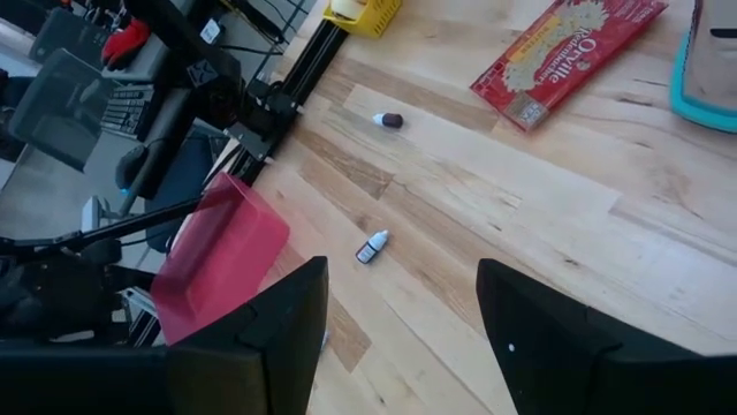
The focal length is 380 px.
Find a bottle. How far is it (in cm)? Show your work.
Location: (374, 243)
Edge pixels: (359, 261), (386, 231)
Apparent size = √((386 - 359)² + (261 - 231)²) = 40 px
Actual size ≈ 4.9 cm
Distance from the camera = focal length · actual size / apparent size = 380 · 4.9 / 40 = 46.6 cm
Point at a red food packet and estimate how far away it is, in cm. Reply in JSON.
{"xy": [582, 30], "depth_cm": 37.8}
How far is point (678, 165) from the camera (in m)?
0.302
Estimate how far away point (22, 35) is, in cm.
349.4
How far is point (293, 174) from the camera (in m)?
0.632
